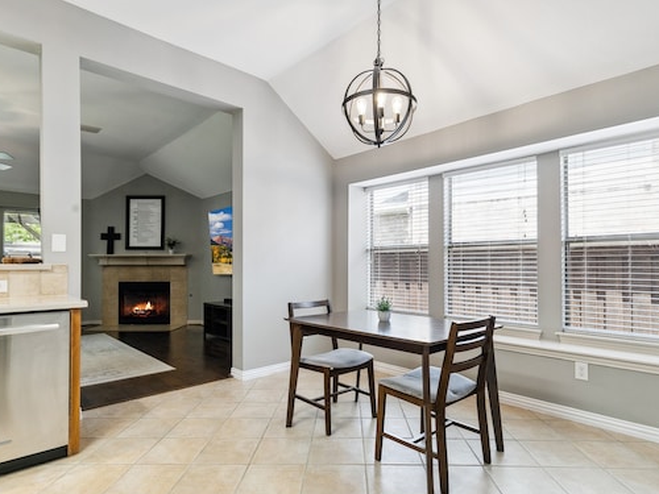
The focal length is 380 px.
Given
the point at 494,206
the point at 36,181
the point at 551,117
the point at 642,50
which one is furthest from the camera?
the point at 36,181

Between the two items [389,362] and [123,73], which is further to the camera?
[389,362]

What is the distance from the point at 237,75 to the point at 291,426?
3241mm

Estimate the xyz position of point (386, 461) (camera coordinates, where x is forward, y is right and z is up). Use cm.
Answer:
(220, 34, -126)

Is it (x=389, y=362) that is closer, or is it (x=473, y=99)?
(x=473, y=99)

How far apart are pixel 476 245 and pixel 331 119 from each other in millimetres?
1996

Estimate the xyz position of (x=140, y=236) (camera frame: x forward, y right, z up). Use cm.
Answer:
(769, -371, 20)

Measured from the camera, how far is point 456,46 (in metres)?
2.95

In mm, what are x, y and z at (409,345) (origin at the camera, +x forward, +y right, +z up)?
(2060, 435, -538)

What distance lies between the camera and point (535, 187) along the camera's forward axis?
320 cm

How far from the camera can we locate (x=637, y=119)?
250 cm

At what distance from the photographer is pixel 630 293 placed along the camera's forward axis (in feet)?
8.84

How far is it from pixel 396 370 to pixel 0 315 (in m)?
3.21

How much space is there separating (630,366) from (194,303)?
700 centimetres

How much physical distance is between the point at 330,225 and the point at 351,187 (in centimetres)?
52

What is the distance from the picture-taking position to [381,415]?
214cm

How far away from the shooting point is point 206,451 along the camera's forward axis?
235 centimetres

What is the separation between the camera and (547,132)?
292cm

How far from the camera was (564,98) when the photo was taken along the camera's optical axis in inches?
112

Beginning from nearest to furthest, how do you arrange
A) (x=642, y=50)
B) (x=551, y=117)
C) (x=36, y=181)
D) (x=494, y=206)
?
(x=642, y=50) < (x=551, y=117) < (x=494, y=206) < (x=36, y=181)

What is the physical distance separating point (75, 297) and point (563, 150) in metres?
3.80

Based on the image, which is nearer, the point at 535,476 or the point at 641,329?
the point at 535,476

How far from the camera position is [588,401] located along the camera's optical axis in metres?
2.68
